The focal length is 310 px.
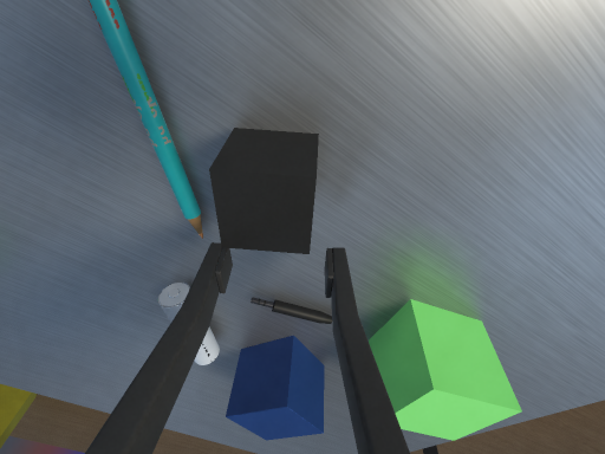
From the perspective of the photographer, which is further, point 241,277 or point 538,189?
point 241,277

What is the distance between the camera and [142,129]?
0.12 m

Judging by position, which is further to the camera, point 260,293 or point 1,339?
point 1,339

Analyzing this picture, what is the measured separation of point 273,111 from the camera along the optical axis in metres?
0.11

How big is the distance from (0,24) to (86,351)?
23.1 cm

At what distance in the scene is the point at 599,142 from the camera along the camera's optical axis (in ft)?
0.37

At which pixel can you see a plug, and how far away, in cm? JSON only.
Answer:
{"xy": [294, 311], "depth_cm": 18.3}

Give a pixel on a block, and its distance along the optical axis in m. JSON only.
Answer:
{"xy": [441, 373], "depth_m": 0.148}

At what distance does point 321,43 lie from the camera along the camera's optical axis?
0.325ft

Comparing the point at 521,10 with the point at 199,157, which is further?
the point at 199,157

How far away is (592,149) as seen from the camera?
4.56 inches

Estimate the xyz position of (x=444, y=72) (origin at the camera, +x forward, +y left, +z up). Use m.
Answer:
(0.102, -0.048, 0.052)

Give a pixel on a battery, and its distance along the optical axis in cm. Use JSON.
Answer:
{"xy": [173, 304], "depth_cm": 16.8}

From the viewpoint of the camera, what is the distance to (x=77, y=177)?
0.14m

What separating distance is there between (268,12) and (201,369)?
25.2 centimetres

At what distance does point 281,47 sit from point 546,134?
0.331ft

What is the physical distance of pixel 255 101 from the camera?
0.368 feet

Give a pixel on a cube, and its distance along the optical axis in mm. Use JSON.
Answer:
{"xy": [266, 189], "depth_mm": 97}

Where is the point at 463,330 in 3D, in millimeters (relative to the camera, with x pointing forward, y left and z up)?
(175, -92, -59)

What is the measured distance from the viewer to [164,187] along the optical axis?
139 millimetres

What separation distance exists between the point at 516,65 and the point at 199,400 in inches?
13.27

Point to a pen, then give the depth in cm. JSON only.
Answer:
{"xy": [145, 104], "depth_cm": 10.8}
